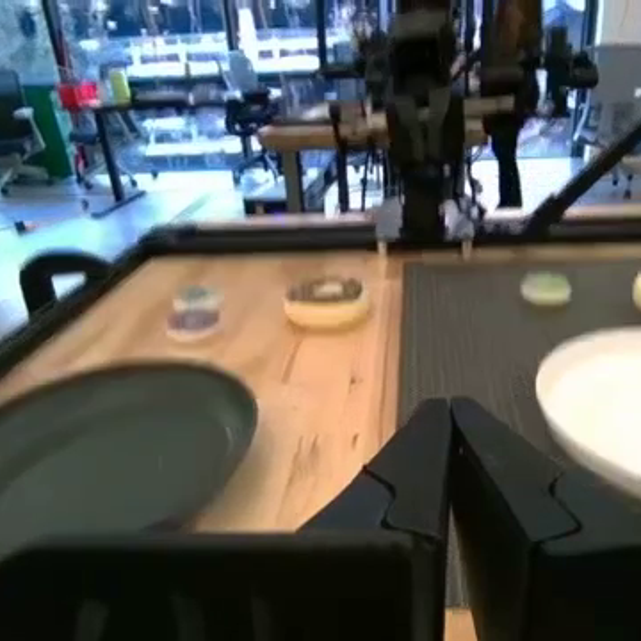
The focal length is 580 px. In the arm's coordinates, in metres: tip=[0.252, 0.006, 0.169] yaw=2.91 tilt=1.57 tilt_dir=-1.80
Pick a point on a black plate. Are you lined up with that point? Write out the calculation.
Black plate: pixel (104, 454)
Spot straight below the gripper: below the picture
Error right in the picture ≈ -0.206 m
Error up in the picture ≈ 0.222 m
Picture right, in the arm's axes = (cos(yaw), sin(yaw)) = (cos(2.91), sin(2.91)) = (-0.973, 0.230)
Picture up, in the arm's axes = (-sin(yaw), cos(yaw)) = (-0.230, -0.973)
Move = error right · picture right + error up · picture up = -0.206 · (-0.973, 0.230) + 0.222 · (-0.230, -0.973) = (0.149, -0.263) m
New position = tip + move = (0.252, 0.006) + (0.149, -0.263) = (0.401, -0.257) m
Distance to move = √(0.149² + (-0.263)²) = 0.302 m
Lined up (within 0.02 m)? 0.302 ≥ 0.02, so no
